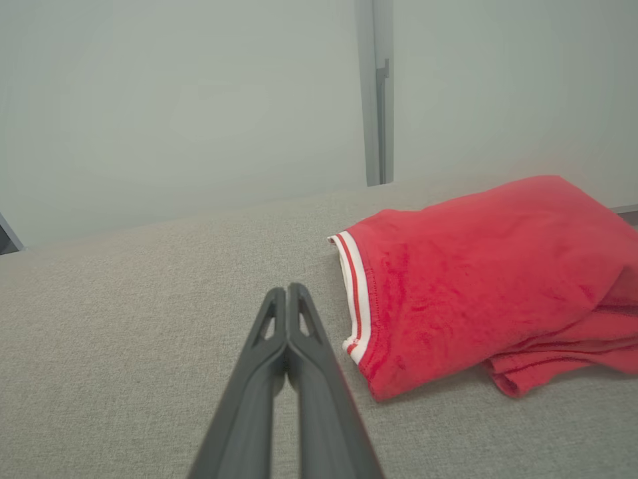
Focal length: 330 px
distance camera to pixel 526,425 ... 18.3cm.
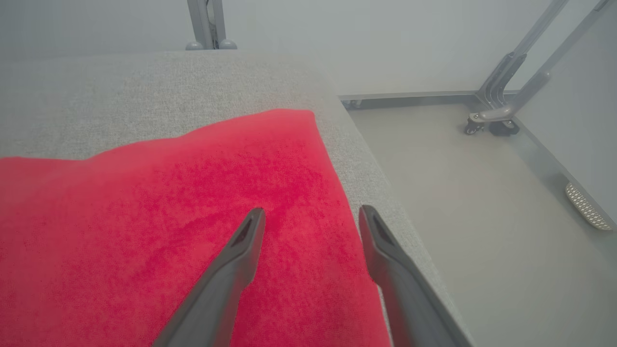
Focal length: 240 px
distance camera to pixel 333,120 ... 24.4cm.
